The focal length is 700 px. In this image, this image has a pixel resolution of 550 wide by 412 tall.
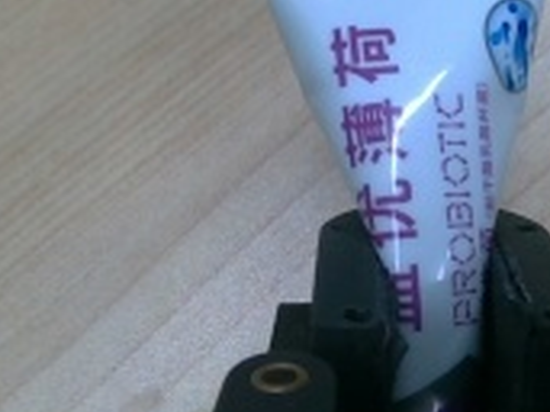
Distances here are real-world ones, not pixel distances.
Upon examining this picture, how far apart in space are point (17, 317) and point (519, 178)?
108 mm

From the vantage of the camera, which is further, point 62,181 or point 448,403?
point 62,181

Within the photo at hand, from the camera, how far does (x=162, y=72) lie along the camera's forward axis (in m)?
0.15

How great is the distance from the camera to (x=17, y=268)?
0.503 feet

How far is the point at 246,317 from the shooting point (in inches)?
5.63

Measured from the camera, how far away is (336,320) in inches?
3.00

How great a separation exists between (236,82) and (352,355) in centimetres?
8.8

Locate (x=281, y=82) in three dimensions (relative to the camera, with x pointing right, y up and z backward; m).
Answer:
(0.002, 0.026, -0.149)

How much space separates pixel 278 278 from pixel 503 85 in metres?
0.07

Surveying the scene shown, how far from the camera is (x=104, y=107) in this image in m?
0.16

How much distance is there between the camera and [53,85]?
0.16m

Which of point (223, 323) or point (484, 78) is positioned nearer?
point (484, 78)

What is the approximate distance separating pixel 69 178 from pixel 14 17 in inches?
1.54

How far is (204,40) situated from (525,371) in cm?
10.5

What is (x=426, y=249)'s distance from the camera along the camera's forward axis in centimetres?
8.4

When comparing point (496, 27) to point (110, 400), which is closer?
point (496, 27)

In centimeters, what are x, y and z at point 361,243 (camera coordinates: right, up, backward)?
(1.2, -0.5, -9.2)

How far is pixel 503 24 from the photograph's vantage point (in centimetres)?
7.7

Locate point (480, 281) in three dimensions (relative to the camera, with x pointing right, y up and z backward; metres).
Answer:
(0.026, -0.010, -0.087)

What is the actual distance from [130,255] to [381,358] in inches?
3.33

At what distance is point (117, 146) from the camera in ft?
0.50
